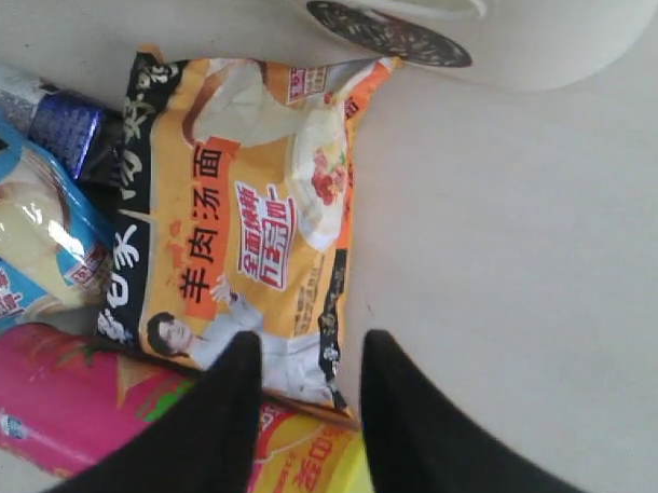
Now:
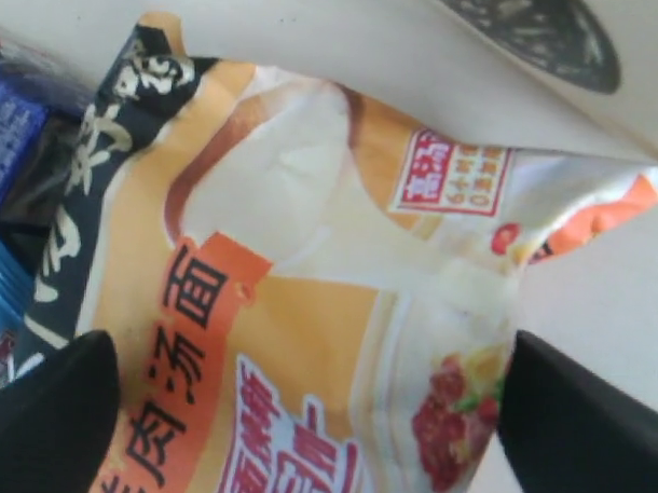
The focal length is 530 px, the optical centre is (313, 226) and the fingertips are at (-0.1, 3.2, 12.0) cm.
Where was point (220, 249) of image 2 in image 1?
[215, 142]
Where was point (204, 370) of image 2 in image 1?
[220, 199]
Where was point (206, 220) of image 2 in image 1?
[204, 133]
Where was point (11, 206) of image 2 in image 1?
[85, 170]
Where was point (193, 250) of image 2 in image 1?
[202, 146]
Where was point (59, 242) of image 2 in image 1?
[130, 166]
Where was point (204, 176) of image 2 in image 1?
[199, 113]
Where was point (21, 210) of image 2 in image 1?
[89, 173]
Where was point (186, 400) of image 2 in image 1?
[214, 219]
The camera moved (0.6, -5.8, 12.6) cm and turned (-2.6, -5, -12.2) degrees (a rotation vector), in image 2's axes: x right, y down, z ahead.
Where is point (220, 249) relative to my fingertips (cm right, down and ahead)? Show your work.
In image 1: (215, 142)
Lens distortion: small
With the camera's turn undone = (215, 142) rotated by (2.6, 5, 12.2) degrees = (284, 104)
Parallax in y = 104 - 249 = -145 px
Pixels from centre = 104 - 226 = -122 px
Depth = (focal length * move down - pixels from centre * move ahead) / parallax = (530 * (-5.8) - (-122) * 12.6) / (-145) = (-3074 - (-1537.2)) / (-145) = -1536.8 / (-145) = 10.6 cm
Right of the camera = (x - centre x) * depth / focal length = (220 - 313) * 10.6 / 530 = -1.9 cm
Down from the camera = (y - centre y) * depth / focal length = (249 - 226) * 10.6 / 530 = 0.5 cm
From the fingertips = (right, down, depth) - fingertips = (-1.9, 0.5, 10.6) - (-0.1, 3.2, 12.0) = (-1.8, -2.7, -1.4) cm
Between the fingers? no
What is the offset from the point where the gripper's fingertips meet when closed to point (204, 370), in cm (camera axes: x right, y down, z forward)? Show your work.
In image 1: (220, 199)
Lens distortion: small
With the camera's turn undone = (220, 199) rotated by (2.6, 5, 12.2) degrees = (277, 161)
Parallax in y = 161 - 370 = -209 px
Pixels from centre = 161 - 226 = -65 px
Depth = (focal length * move down - pixels from centre * move ahead) / parallax = (530 * (-5.8) - (-65) * 12.6) / (-209) = (-3074 - (-819)) / (-209) = -2255 / (-209) = 10.8 cm
Right of the camera = (x - centre x) * depth / focal length = (204 - 313) * 10.8 / 530 = -2.2 cm
Down from the camera = (y - centre y) * depth / focal length = (370 - 226) * 10.8 / 530 = 2.9 cm
From the fingertips = (right, down, depth) - fingertips = (-2.2, 2.9, 10.8) - (-0.1, 3.2, 12.0) = (-2.1, -0.3, -1.2) cm
Between the fingers? maybe
